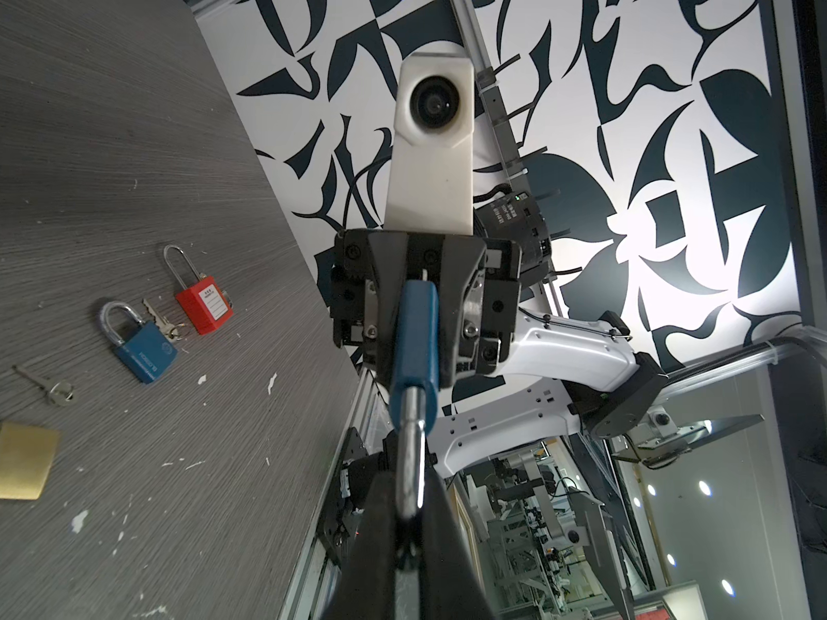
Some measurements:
Quick one: fingertip distance to the brass padlock located at (x=17, y=455)?
A. 140 mm
B. 370 mm
C. 228 mm
D. 601 mm
C

Range to the small key located at (x=59, y=388)?
A. 351 mm
B. 219 mm
B

Which way should I jog the tool to line it up with the steel shackle located at (x=110, y=306), left or right?
A. right
B. left
B

how much do we shift the wrist sideways to center the fingers on the silver key located at (x=166, y=326)
A. 214 mm to the left
B. 214 mm to the right
A

What is the lateral distance, with direction, from the gripper tips to the red padlock located at (x=203, y=300)?
A. 196 mm to the left
B. 196 mm to the right
A

